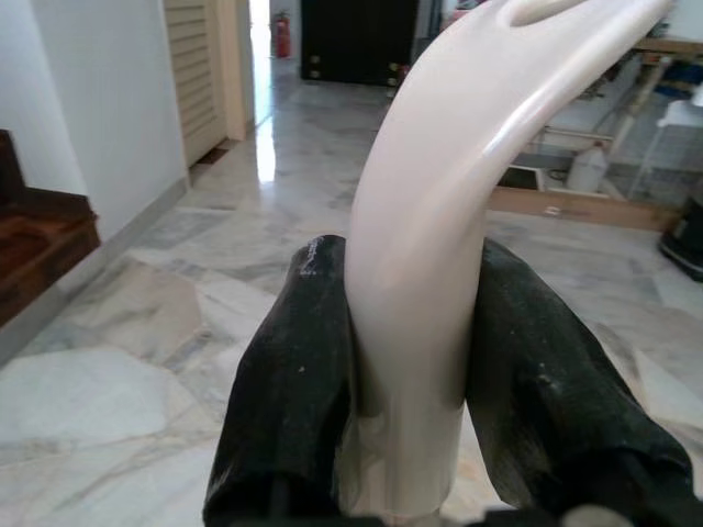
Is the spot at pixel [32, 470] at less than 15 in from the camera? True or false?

False.

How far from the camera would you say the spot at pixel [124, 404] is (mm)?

Measured from the camera, the spot at pixel [124, 404] is 931 mm away.

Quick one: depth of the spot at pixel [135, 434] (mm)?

The estimated depth of the spot at pixel [135, 434] from the camera is 881 mm.

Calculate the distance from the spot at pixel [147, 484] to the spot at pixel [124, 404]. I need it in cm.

A string stretched from the spot at pixel [147, 484] to the spot at pixel [124, 404] would measure 19.1 cm.

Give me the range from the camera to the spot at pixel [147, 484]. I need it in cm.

Relative to the camera, the spot at pixel [147, 484] sits at a depth of 81.1 cm.

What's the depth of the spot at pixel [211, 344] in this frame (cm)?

Along the camera's viewing axis, the spot at pixel [211, 344] is 107.9 cm out.

